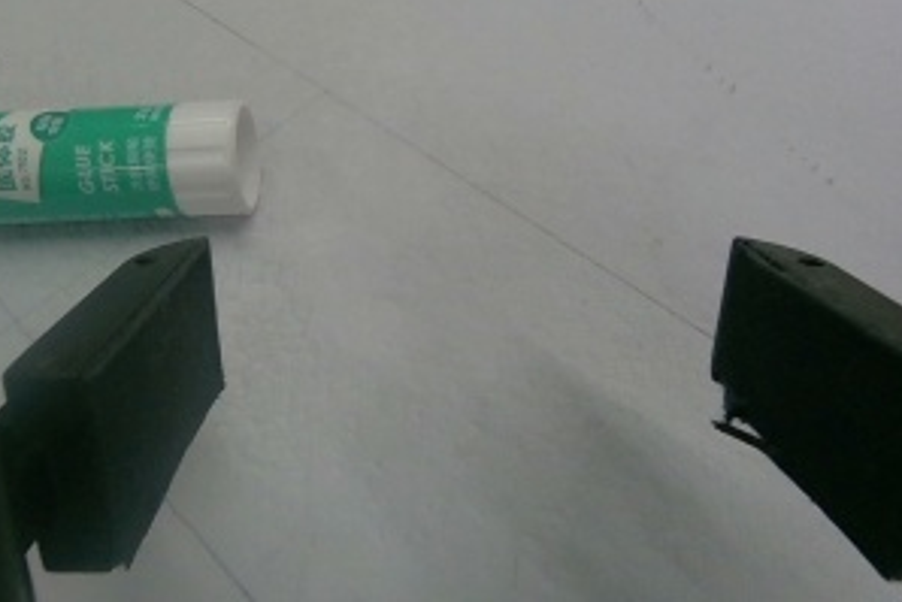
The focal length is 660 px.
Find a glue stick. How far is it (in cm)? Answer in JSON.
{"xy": [80, 164], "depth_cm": 13.4}
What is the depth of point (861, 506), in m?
0.071
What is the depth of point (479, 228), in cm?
15.2
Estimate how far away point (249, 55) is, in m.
0.186
